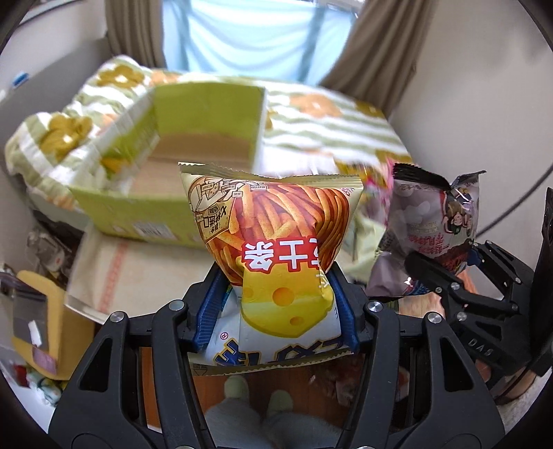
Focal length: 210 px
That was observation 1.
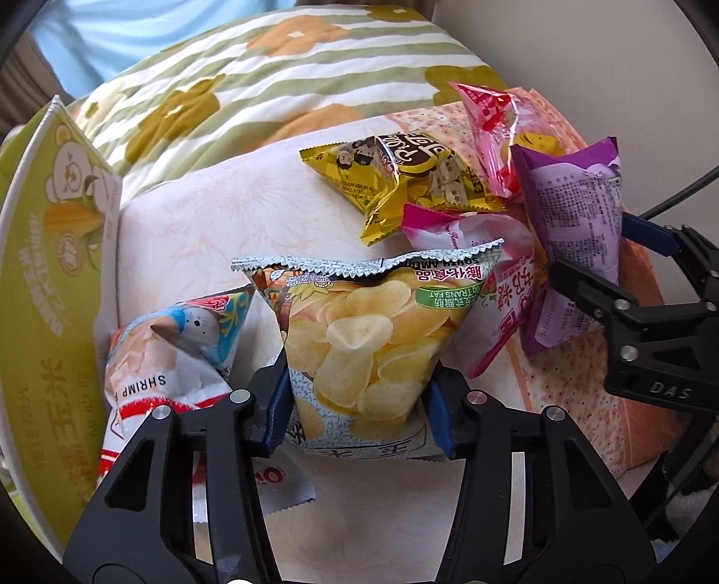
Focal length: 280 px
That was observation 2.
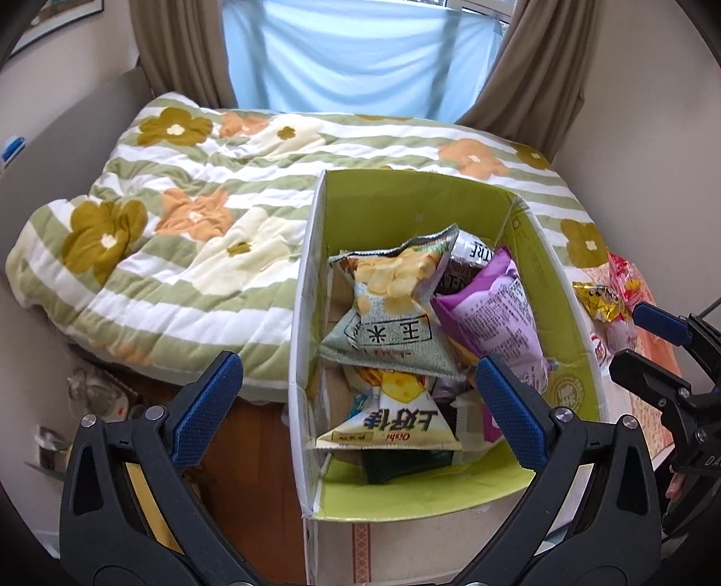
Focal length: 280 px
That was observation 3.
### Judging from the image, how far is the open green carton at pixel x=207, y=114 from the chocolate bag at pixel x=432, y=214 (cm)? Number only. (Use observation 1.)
44.8

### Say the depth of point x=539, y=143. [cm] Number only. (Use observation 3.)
108.0

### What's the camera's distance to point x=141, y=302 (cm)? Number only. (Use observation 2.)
14.0

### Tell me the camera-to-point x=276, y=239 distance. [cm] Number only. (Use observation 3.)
62.7

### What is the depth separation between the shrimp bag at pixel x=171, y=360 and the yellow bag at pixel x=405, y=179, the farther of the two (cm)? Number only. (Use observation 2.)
4.1

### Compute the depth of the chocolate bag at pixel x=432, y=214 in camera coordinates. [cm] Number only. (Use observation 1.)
9.6

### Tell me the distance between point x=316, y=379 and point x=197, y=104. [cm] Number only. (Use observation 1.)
106.5

